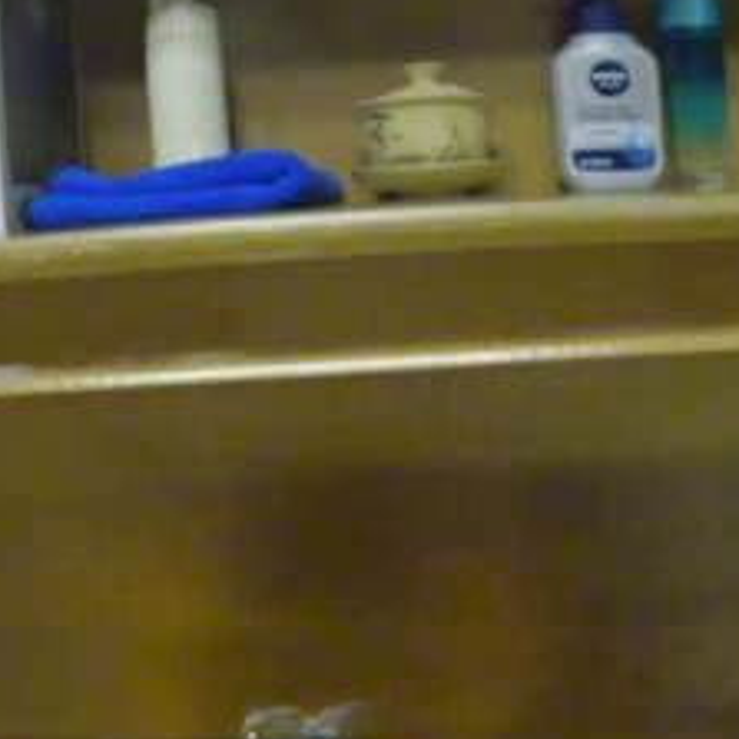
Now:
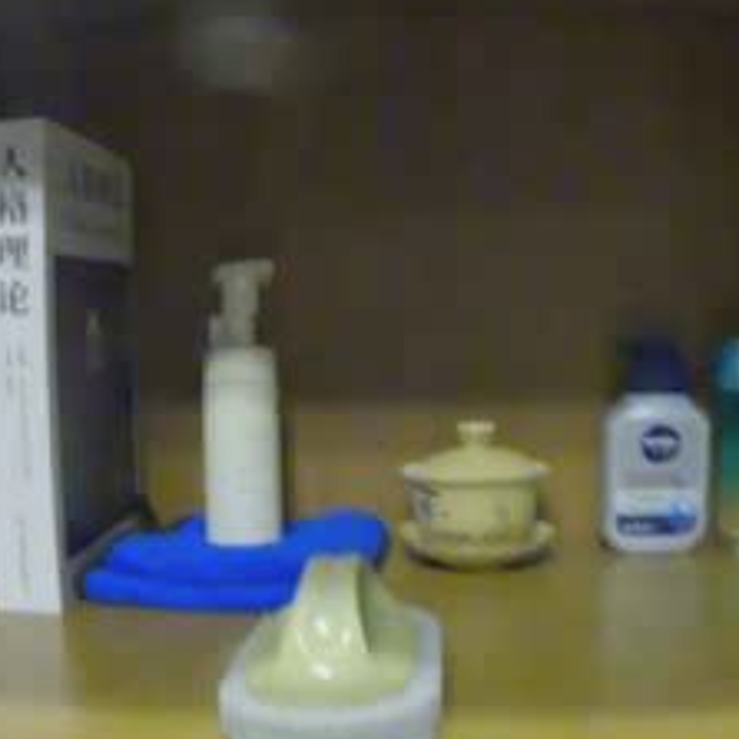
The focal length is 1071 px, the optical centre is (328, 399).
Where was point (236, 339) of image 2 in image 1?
[177, 1]
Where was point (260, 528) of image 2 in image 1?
[209, 149]
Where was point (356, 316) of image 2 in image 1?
[297, 2]
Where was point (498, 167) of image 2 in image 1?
out of view
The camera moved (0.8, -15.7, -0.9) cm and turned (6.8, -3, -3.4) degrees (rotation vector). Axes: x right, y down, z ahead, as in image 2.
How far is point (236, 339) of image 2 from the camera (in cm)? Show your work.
Match in image 1: (177, 1)
Lens distortion: too large to triangulate
Estimated depth: about 62.6 cm
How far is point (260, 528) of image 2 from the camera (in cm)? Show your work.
Match in image 1: (209, 149)
Lens distortion: too large to triangulate
Estimated depth: about 60.7 cm
